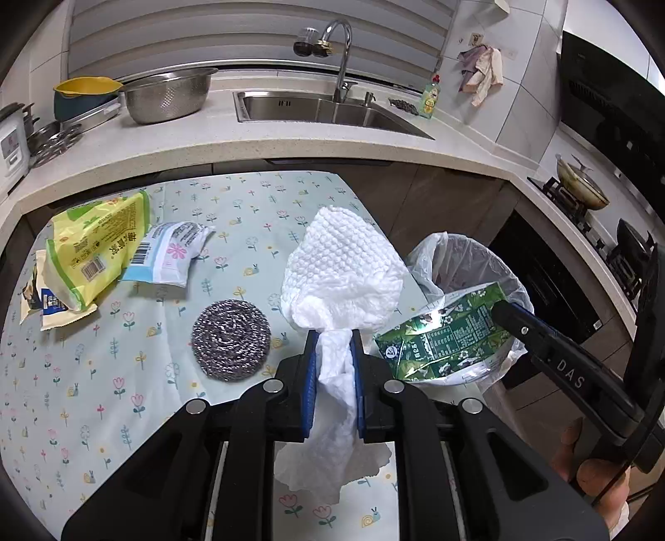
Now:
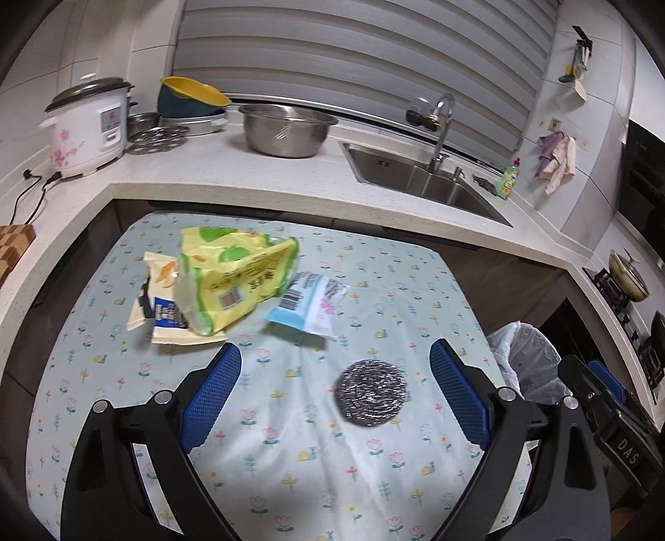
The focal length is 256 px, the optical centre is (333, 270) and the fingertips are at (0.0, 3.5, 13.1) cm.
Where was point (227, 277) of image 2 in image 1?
[83, 248]
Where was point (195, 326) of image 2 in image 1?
[70, 305]
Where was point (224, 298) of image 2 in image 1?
[86, 270]
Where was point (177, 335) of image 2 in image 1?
[60, 318]
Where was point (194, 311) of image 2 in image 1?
[64, 291]
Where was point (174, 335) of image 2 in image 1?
[58, 319]
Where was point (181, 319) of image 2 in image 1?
[60, 302]
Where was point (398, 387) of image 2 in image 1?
[255, 328]
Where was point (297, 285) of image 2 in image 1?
[148, 237]
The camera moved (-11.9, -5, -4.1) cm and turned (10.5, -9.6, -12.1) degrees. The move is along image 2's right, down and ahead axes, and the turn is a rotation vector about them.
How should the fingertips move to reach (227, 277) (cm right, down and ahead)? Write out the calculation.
In image 1: (83, 248)
Lens distortion: too large to triangulate
Estimated depth ≈ 28.2 cm
Right of the camera ≈ -12.5 cm
Down from the camera ≈ 0.8 cm
Offset = (right, down, depth) - fingertips = (-12.5, 0.8, 28.2) - (0.0, 3.5, 13.1) = (-12.5, -2.7, 15.1) cm
Would closing now pinch that exact spot? no
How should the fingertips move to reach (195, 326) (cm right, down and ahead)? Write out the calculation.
In image 1: (70, 305)
Lens distortion: too large to triangulate
Estimated depth ≈ 25.5 cm
Right of the camera ≈ -15.5 cm
Down from the camera ≈ 6.4 cm
Offset = (right, down, depth) - fingertips = (-15.5, 6.4, 25.5) - (0.0, 3.5, 13.1) = (-15.5, 2.9, 12.4) cm
Would closing now pinch that exact spot? no
